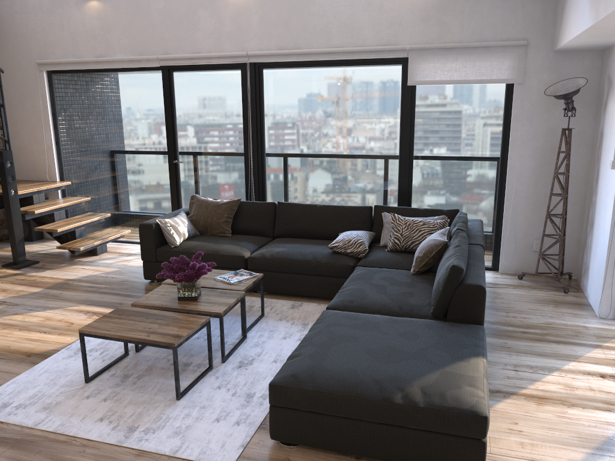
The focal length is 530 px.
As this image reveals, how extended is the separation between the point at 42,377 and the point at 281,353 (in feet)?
4.90

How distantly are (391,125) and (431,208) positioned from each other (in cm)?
99

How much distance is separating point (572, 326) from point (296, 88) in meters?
3.39

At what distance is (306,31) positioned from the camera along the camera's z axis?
523 cm

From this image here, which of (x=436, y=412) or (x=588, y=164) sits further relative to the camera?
(x=588, y=164)

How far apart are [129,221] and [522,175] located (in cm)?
443

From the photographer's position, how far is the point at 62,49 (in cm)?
608

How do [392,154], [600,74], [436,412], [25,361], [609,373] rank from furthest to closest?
[392,154]
[600,74]
[25,361]
[609,373]
[436,412]

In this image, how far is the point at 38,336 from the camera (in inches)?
153

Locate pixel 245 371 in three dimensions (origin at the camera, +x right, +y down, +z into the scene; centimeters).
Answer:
(-39, 83, 332)

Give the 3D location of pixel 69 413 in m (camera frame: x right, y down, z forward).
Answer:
(-1.29, 0.95, 2.89)

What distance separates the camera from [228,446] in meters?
2.59

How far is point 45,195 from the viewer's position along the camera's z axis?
6.64 meters

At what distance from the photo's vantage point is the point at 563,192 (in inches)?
182

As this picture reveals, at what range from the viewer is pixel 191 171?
6.06m

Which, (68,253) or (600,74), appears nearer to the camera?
(600,74)

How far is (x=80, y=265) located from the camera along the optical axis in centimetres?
561

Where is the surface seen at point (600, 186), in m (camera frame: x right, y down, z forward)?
(2.38, -0.42, 4.34)

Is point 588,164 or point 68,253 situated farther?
point 68,253

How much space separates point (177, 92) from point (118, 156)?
3.62 ft

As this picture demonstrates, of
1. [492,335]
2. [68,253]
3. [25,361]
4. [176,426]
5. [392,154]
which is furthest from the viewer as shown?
[68,253]

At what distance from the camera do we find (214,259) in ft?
15.5

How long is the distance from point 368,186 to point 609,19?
2890 mm
